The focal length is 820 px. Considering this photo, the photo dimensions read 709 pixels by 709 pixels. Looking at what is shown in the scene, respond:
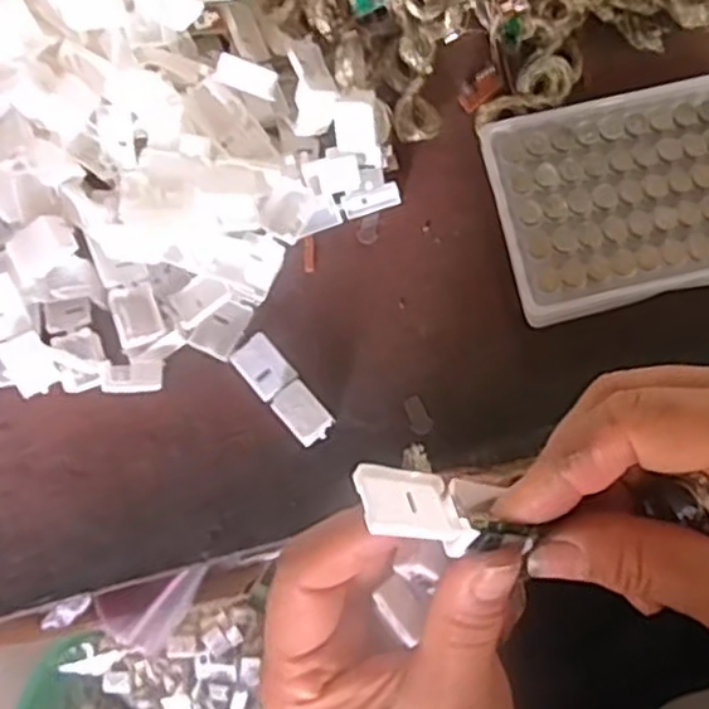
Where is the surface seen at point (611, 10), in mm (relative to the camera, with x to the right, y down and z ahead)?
(128, -170, 383)

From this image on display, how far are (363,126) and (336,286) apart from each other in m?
0.076

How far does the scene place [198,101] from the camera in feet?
1.225

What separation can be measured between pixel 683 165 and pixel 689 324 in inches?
2.95

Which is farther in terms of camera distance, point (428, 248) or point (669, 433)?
point (428, 248)

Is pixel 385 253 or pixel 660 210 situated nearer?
pixel 660 210

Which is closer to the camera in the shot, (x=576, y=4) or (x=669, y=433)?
(x=669, y=433)

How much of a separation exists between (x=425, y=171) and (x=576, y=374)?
0.399 ft

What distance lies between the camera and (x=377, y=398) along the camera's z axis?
0.381m

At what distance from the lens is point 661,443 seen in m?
0.205

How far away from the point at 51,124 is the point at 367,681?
259 millimetres

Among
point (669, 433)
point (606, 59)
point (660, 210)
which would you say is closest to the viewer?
point (669, 433)

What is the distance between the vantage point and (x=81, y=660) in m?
0.899

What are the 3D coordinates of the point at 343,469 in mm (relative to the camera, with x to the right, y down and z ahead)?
(-3, 50, 378)

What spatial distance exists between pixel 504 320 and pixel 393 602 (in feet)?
0.559

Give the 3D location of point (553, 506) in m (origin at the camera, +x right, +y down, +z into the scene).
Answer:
(0.054, 0.040, 0.218)

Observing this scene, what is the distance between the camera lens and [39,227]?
375 mm

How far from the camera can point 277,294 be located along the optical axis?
394 millimetres

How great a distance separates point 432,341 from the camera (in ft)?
1.259

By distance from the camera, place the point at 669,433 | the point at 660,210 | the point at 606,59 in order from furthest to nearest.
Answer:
the point at 606,59, the point at 660,210, the point at 669,433

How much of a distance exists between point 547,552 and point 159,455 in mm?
216

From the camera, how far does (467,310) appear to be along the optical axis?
38.6 cm

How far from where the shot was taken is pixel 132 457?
0.390 metres
